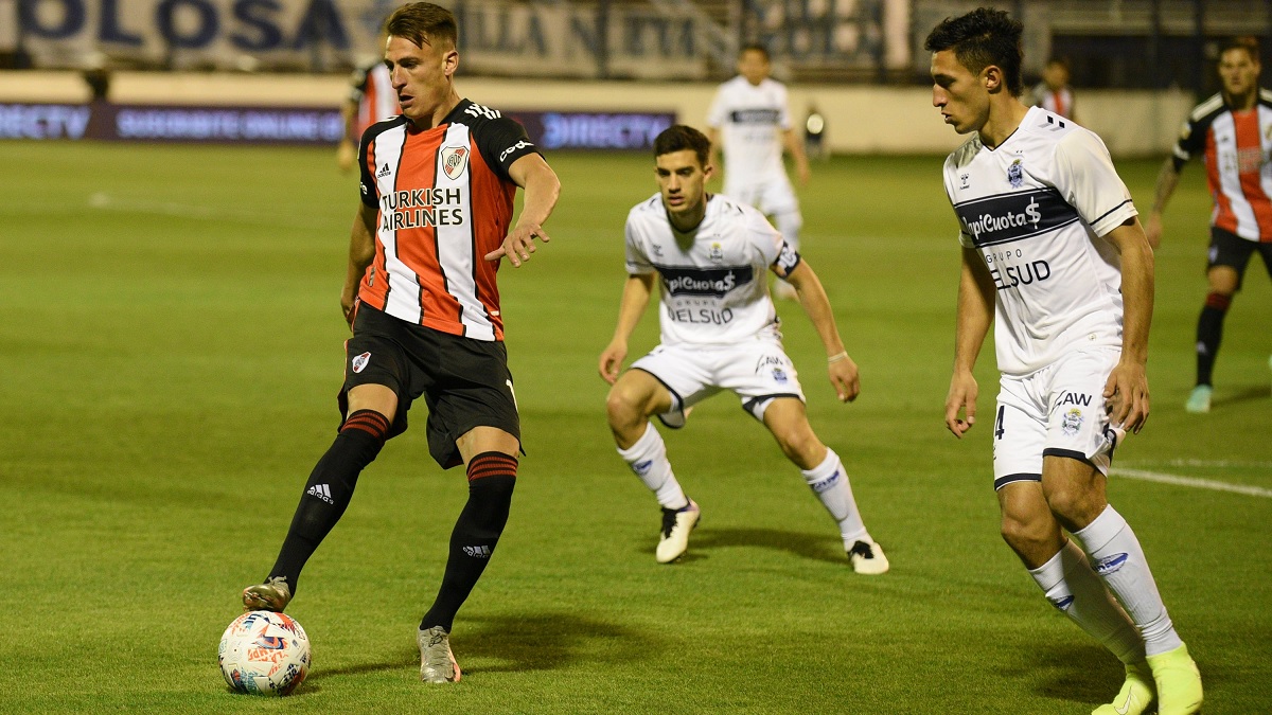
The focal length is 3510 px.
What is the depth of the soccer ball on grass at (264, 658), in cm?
969.5
